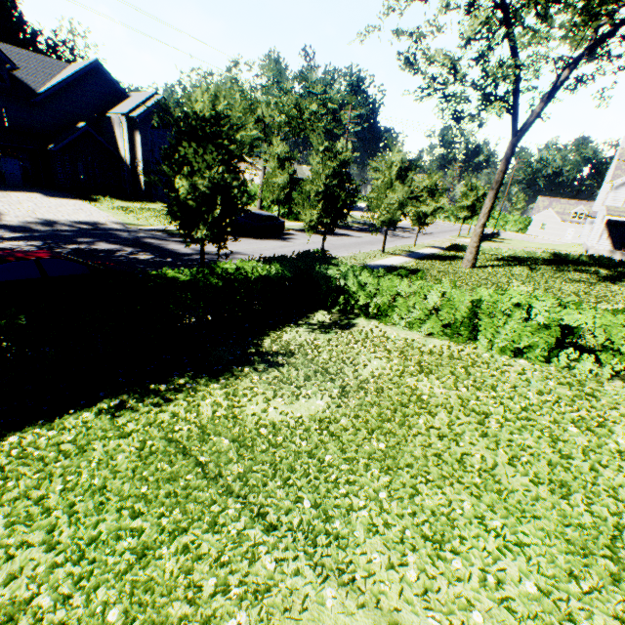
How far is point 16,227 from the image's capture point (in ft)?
57.1

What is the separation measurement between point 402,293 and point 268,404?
5360 mm

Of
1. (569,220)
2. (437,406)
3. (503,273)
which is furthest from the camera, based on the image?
(569,220)

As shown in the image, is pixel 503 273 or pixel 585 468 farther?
pixel 503 273

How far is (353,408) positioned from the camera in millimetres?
5504

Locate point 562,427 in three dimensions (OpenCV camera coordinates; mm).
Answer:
(4111, 1890, 5148)

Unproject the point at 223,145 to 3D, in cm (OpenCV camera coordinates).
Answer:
(-270, -504, 945)

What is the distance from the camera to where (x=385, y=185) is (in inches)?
861

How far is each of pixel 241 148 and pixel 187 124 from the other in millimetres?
1641

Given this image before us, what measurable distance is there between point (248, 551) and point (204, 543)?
0.49 metres

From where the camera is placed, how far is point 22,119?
2608cm

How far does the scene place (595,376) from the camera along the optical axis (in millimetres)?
6891

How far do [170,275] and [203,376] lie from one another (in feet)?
9.71

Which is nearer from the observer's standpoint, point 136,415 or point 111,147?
point 136,415

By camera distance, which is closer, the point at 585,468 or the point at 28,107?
the point at 585,468

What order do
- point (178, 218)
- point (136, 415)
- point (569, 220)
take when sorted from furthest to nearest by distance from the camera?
point (569, 220) > point (178, 218) > point (136, 415)

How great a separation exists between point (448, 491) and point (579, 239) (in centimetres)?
4973

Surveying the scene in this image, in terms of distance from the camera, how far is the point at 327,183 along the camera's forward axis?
1488cm

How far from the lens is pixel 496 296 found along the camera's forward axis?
7.73 metres

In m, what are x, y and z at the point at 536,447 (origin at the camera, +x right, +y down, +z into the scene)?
(3.35, 2.02, 4.68)

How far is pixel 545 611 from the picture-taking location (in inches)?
104

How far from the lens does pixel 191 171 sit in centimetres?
990

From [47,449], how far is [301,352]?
485 centimetres
